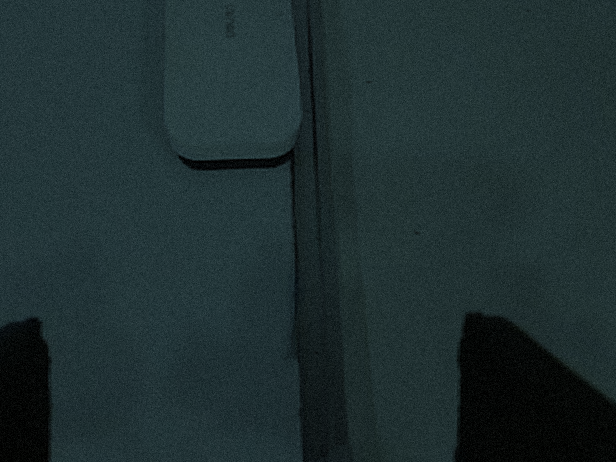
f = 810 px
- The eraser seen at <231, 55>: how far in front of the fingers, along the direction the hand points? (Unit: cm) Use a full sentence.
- The approach depth from the fingertips to the eraser seen at <231, 55> is about 25.8 centimeters.
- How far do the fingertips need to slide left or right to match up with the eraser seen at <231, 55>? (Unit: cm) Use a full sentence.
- Lining my fingers up with the eraser seen at <231, 55> takes a sideways move of 0.4 centimeters left.
